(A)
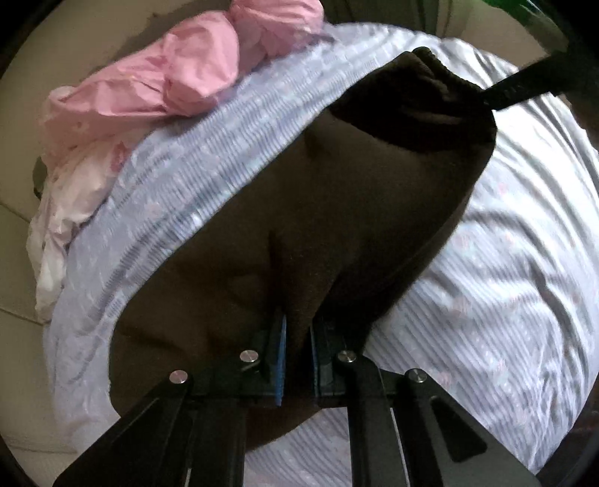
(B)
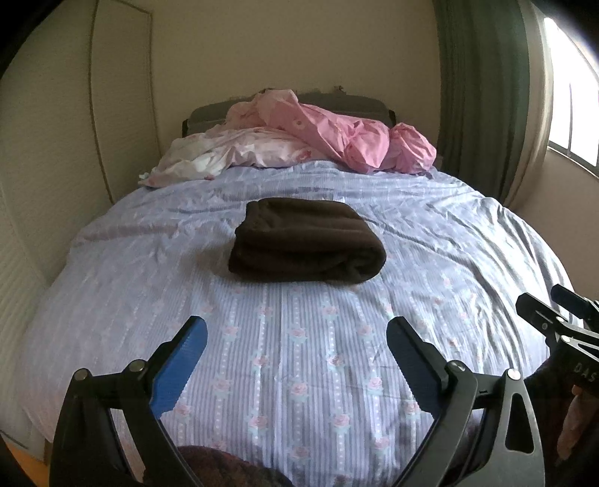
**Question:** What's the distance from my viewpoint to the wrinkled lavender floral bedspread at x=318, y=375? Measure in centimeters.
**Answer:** 28 cm

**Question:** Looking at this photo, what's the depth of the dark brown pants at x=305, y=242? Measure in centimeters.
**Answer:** 36 cm

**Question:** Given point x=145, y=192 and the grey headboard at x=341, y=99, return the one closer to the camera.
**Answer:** point x=145, y=192

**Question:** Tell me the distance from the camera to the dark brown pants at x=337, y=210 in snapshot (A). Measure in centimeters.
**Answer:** 15 cm

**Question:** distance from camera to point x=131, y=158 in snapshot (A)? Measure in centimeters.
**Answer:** 35 cm

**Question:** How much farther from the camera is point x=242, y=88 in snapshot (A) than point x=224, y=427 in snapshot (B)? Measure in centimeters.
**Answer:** 18 cm

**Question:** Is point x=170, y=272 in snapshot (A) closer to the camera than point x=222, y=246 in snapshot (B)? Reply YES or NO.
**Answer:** YES

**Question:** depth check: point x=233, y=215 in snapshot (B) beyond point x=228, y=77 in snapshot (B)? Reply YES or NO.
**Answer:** NO

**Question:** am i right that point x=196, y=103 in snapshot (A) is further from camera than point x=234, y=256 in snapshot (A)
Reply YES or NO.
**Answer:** YES

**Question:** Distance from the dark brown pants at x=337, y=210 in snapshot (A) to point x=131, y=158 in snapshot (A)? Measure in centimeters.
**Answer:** 44 cm

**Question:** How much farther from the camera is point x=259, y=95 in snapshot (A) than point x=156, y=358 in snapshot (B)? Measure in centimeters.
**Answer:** 22 cm

